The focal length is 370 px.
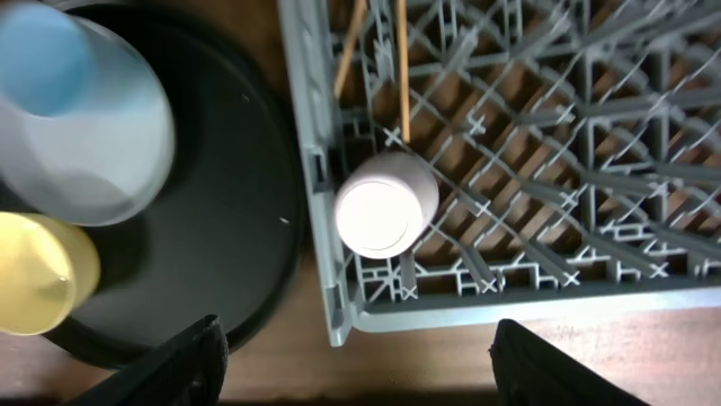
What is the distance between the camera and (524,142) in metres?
0.309

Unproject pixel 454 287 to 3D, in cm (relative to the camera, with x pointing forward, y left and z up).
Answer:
(33.5, -8.9, -7.8)

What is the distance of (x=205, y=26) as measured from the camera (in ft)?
1.055

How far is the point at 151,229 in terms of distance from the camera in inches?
14.42

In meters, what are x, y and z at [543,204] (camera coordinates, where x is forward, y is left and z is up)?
(0.321, -0.164, -0.002)

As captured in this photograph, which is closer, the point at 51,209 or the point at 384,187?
the point at 384,187

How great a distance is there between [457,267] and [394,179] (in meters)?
0.140

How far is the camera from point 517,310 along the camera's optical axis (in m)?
0.311

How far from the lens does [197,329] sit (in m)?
0.082

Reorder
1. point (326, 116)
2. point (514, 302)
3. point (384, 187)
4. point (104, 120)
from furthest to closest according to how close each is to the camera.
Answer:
point (104, 120) > point (514, 302) > point (326, 116) > point (384, 187)

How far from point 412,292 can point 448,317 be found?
0.039 metres

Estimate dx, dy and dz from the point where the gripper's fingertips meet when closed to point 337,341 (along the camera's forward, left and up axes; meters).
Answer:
(0.164, 0.014, -0.064)

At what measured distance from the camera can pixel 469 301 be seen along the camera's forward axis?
320mm

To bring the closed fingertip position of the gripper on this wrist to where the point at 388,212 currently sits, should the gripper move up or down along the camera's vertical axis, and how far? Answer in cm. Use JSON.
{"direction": "up", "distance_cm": 2.8}

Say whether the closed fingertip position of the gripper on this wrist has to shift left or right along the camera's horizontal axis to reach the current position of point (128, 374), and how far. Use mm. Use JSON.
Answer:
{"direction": "left", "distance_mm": 39}

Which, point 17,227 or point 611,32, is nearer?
point 611,32

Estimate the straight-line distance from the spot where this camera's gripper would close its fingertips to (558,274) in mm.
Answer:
206

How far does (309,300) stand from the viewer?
36.3cm

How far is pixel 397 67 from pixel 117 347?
40.7cm

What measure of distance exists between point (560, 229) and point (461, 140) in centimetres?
11.7

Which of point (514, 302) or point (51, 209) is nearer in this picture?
point (514, 302)

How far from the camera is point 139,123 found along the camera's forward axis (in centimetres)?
34.5

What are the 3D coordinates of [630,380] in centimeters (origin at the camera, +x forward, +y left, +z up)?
(34.1, -25.7, -16.8)

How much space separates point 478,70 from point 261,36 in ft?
0.628

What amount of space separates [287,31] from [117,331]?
36.5cm

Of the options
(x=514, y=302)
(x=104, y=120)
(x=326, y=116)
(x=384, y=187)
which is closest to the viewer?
(x=384, y=187)

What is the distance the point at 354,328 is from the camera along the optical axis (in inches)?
14.32
